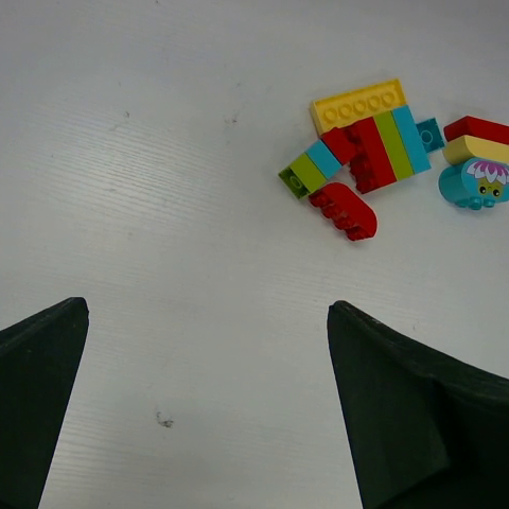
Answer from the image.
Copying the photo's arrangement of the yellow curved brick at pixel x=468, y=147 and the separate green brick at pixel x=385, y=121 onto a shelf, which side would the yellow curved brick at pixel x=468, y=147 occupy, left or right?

Right.

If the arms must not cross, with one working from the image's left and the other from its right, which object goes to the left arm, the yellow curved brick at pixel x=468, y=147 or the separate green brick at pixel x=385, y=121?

The separate green brick.

